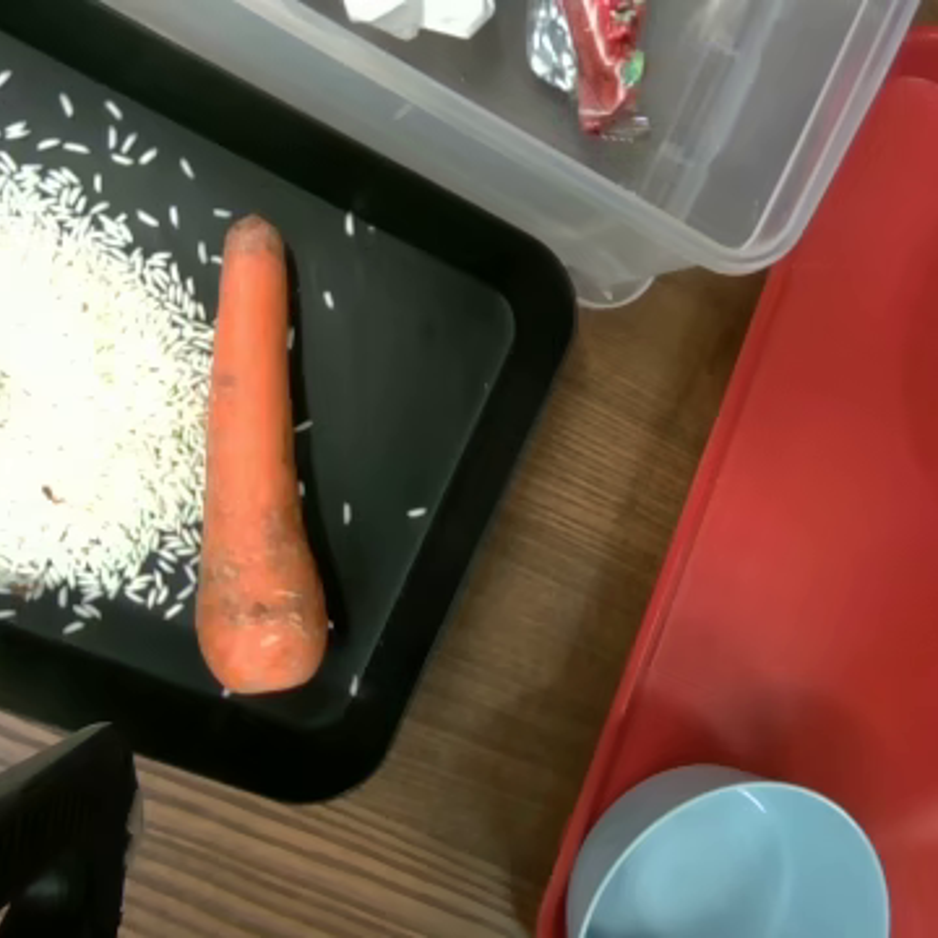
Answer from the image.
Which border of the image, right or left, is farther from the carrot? right
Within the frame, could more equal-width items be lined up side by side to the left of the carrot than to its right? no
